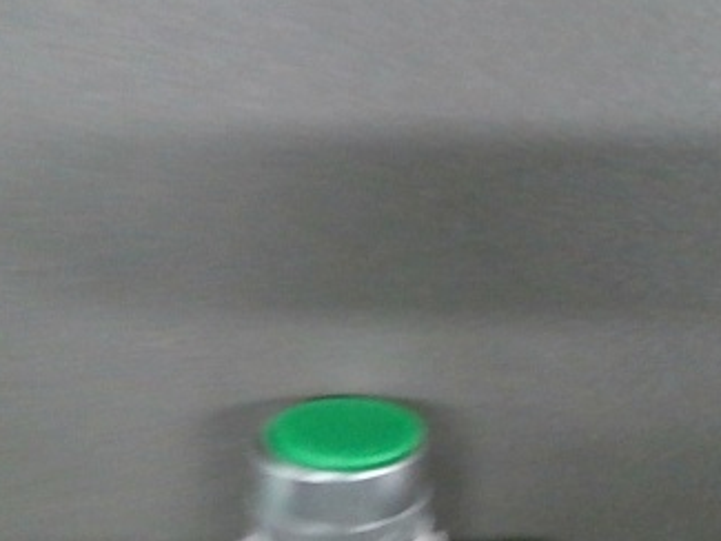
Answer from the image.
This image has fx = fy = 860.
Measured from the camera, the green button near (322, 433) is 14 centimeters away.
